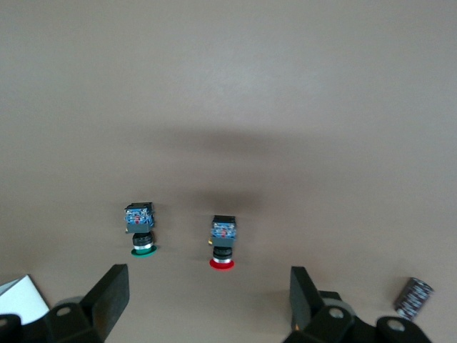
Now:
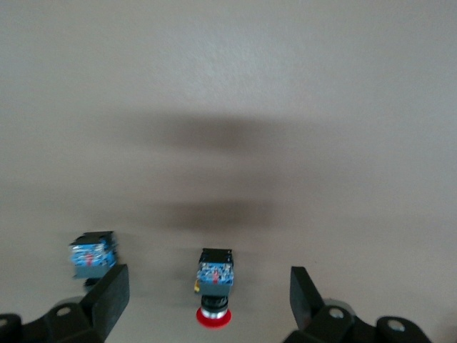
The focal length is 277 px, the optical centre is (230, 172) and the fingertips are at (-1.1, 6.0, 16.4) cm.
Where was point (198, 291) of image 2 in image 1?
[211, 244]
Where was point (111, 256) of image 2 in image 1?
[151, 219]
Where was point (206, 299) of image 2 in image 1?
[216, 249]
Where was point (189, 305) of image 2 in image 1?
[204, 253]
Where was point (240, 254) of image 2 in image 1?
[241, 219]
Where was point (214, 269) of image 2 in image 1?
[222, 227]
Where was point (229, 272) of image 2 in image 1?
[233, 229]
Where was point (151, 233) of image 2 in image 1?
[178, 204]
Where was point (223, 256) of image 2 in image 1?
[229, 219]
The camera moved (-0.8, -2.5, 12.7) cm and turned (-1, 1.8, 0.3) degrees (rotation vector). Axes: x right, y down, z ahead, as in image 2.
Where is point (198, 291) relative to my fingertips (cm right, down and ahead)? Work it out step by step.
Same point in image 1: (211, 244)
Lens distortion: small
Without the rotation = (211, 244) rotated by (1, -1.8, -0.3) degrees = (203, 239)
Parallax in y = 239 - 291 = -52 px
Pixels from centre = 239 - 172 = 67 px
Depth = (focal length * move down - pixels from centre * move ahead) / parallax = (277 * (-2.5) - 67 * 12.7) / (-52) = (-692.5 - 850.9) / (-52) = -1543.4 / (-52) = 29.7 cm
Right of the camera = (x - centre x) * depth / focal length = (198 - 230) * 29.7 / 277 = -3.4 cm
Down from the camera = (y - centre y) * depth / focal length = (291 - 172) * 29.7 / 277 = 12.8 cm
Offset = (right, down, depth) - fingertips = (-3.4, 12.8, 29.7) - (-1.1, 6.0, 16.4) = (-2.3, 6.8, 13.3) cm
Is that point where the fingertips would close? no
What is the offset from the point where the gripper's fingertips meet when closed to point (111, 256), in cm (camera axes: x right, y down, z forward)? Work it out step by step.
Same point in image 1: (151, 219)
Lens distortion: small
Without the rotation = (151, 219) rotated by (1, -1.8, -0.3) degrees = (142, 215)
Parallax in y = 215 - 256 = -41 px
Pixels from centre = 215 - 172 = 43 px
Depth = (focal length * move down - pixels from centre * move ahead) / parallax = (277 * (-2.5) - 43 * 12.7) / (-41) = (-692.5 - 546.1) / (-41) = -1238.6 / (-41) = 30.2 cm
Right of the camera = (x - centre x) * depth / focal length = (111 - 230) * 30.2 / 277 = -13.0 cm
Down from the camera = (y - centre y) * depth / focal length = (256 - 172) * 30.2 / 277 = 9.2 cm
Offset = (right, down, depth) - fingertips = (-13.0, 9.2, 30.2) - (-1.1, 6.0, 16.4) = (-11.9, 3.2, 13.8) cm
Is that point where the fingertips would close? no
